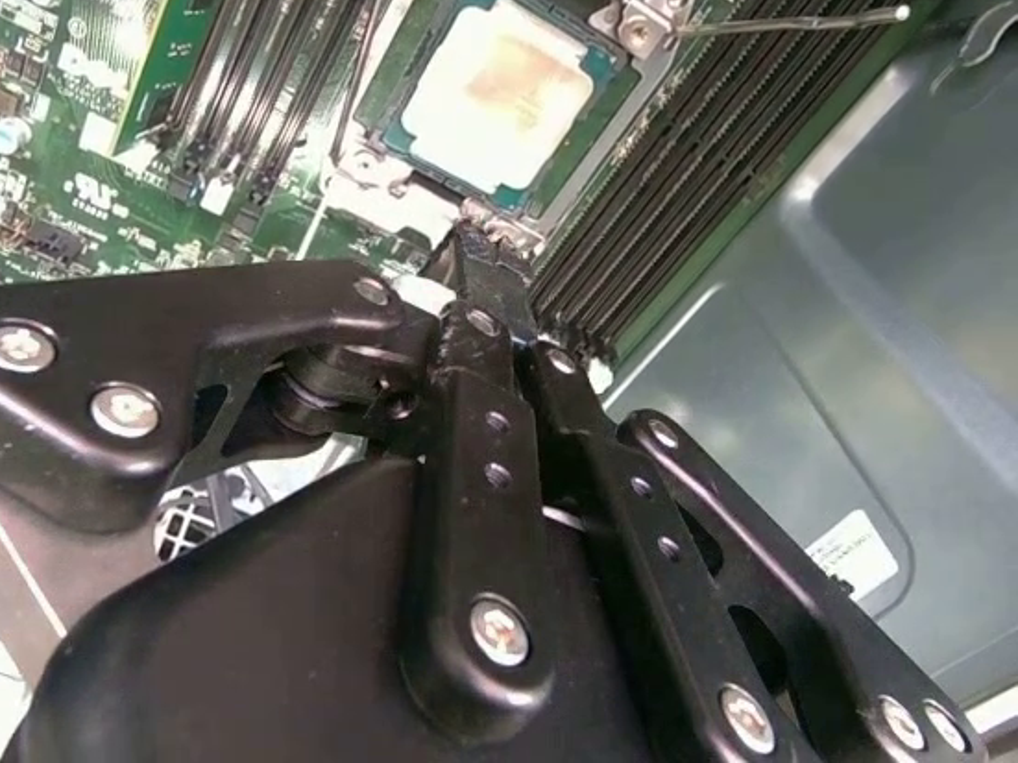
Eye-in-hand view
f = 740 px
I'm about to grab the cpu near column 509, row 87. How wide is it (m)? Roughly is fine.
Roughly 0.04 m.
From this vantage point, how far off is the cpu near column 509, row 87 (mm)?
201 mm from the camera.
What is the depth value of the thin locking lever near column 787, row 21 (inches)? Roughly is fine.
I'd say 6 in.
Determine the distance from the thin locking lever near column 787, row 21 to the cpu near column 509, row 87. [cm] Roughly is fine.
Best guess: 7 cm.
